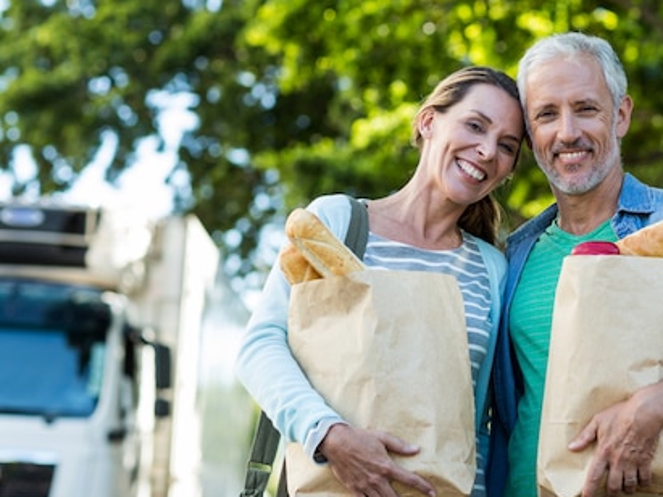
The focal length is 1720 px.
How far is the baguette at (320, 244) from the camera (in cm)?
349.8
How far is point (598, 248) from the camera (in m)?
3.562
